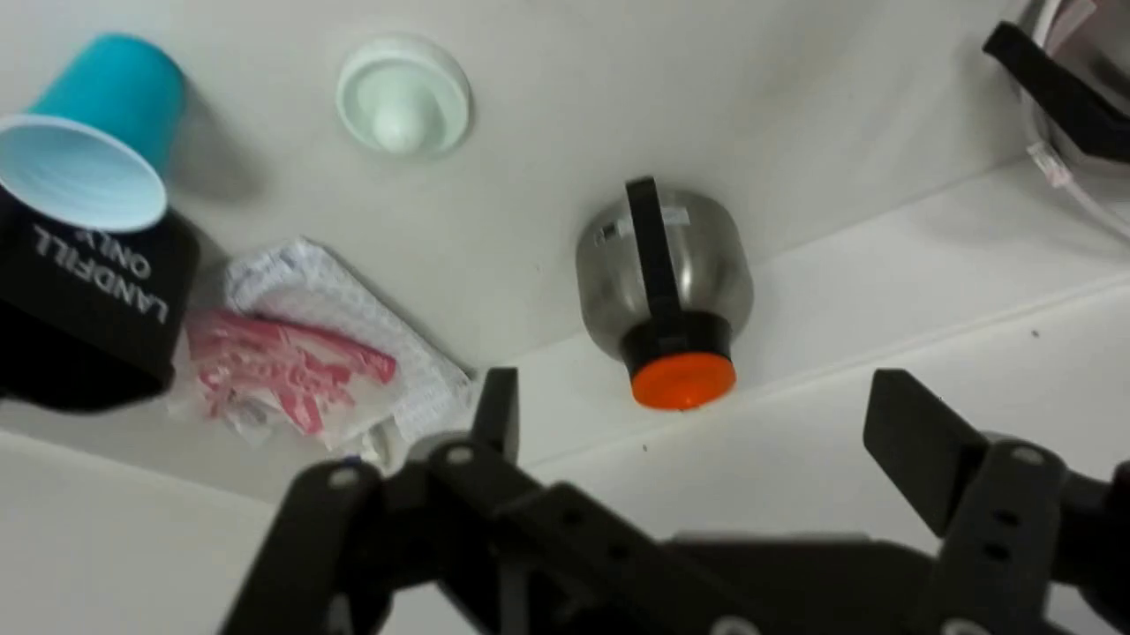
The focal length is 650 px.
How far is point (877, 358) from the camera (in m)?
0.599
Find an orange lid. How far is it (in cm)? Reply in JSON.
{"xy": [684, 380], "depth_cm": 55.2}
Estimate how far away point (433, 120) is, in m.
0.496
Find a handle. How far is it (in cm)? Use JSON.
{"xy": [1092, 122], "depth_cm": 45.4}
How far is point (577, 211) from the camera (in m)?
0.636
